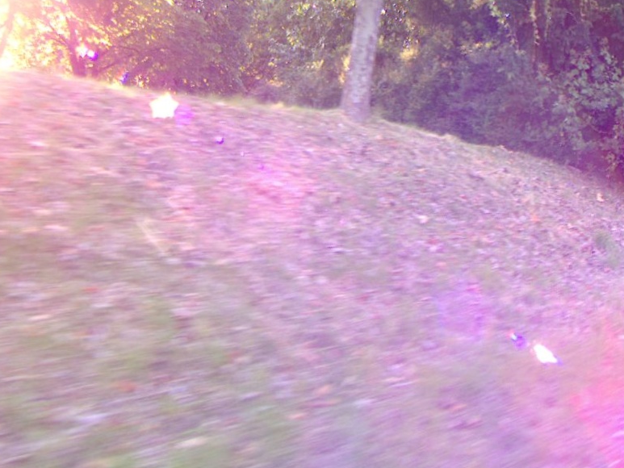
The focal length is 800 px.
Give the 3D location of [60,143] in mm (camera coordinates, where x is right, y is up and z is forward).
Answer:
(-2340, 816, 7392)

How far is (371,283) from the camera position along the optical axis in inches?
272

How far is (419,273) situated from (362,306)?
124 cm

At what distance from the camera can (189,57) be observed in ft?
116

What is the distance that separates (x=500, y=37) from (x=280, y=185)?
868cm

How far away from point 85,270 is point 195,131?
3.51 metres

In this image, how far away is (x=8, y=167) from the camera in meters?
6.58

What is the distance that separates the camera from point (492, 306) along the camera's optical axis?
23.3ft

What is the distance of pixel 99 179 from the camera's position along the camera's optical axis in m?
6.99

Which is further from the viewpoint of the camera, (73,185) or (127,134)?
(127,134)

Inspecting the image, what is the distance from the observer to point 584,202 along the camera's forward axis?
39.4 ft

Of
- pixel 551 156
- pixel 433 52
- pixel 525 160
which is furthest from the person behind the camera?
pixel 433 52

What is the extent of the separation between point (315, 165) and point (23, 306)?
15.6ft

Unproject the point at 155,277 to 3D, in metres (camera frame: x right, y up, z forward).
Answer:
(-1.13, -0.29, 5.82)

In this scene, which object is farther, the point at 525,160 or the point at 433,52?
the point at 433,52

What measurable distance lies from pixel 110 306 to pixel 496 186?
6906 mm

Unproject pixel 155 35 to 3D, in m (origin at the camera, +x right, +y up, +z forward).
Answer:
(-6.74, 8.21, 33.93)

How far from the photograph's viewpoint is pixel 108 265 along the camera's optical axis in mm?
5666

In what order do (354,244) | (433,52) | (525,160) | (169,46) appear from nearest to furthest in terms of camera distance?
(354,244)
(525,160)
(433,52)
(169,46)

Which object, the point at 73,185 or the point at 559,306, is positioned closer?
the point at 73,185

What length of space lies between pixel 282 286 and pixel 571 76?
10.8 metres

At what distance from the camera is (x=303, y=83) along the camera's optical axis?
19.2m

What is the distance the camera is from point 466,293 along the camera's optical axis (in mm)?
7338
